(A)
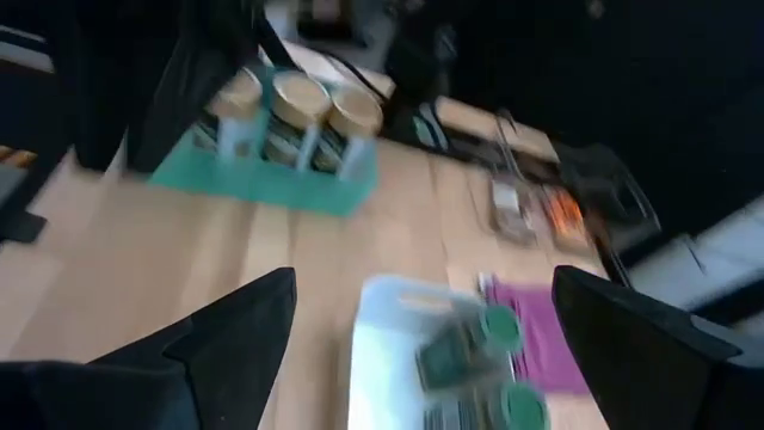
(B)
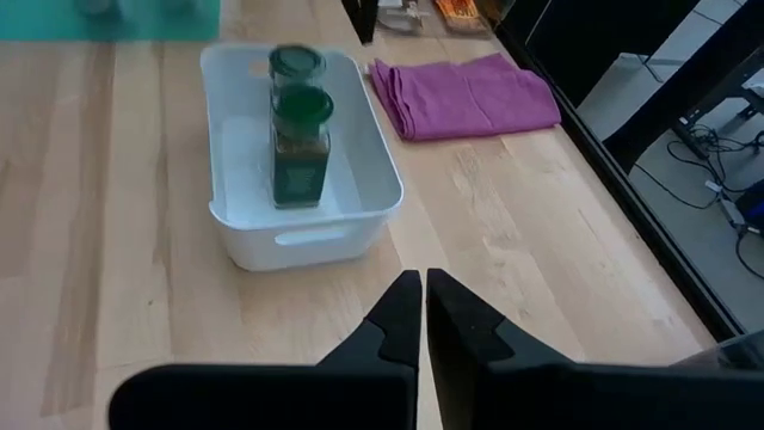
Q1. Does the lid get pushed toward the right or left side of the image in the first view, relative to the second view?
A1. right

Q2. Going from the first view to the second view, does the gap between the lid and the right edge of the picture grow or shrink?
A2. grow

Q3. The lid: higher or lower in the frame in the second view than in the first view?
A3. higher

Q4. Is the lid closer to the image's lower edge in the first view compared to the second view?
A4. yes

